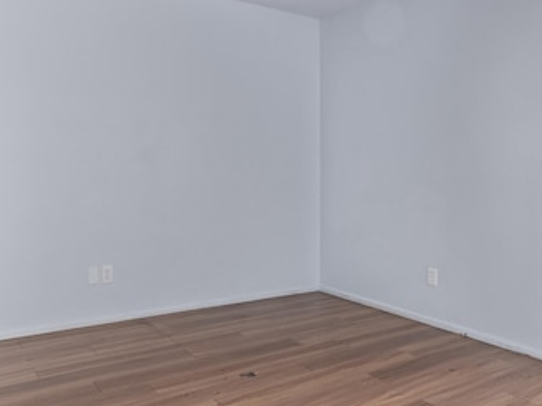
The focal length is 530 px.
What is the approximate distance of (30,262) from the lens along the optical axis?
3783 millimetres

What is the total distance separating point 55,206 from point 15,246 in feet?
1.19

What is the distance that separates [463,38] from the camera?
12.0 feet

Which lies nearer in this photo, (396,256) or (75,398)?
(75,398)

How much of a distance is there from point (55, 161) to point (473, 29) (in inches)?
121

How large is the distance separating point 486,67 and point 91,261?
3123 millimetres

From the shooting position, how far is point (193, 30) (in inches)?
171

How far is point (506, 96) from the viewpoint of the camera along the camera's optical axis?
3418 millimetres

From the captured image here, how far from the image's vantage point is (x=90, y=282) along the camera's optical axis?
13.2 ft

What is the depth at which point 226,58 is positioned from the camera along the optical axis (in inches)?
179

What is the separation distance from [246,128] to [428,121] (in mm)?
1580

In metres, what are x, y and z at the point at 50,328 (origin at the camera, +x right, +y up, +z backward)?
(-1.54, -0.88, -3.88)

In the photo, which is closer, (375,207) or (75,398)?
(75,398)

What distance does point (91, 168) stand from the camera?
397 cm

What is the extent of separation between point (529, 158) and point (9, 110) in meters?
3.43

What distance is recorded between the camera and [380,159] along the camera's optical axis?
445 centimetres

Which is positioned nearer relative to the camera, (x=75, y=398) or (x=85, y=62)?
(x=75, y=398)

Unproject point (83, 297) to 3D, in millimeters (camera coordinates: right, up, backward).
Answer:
(-1365, -682, -4010)

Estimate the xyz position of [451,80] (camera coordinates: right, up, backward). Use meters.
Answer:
(1.31, 0.89, -3.77)

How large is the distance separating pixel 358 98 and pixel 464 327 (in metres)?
2.07

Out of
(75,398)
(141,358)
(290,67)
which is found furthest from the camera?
(290,67)

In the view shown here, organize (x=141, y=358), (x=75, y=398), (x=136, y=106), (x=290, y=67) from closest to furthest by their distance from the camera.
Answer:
1. (x=75, y=398)
2. (x=141, y=358)
3. (x=136, y=106)
4. (x=290, y=67)

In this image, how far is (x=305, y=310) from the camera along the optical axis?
14.7 feet
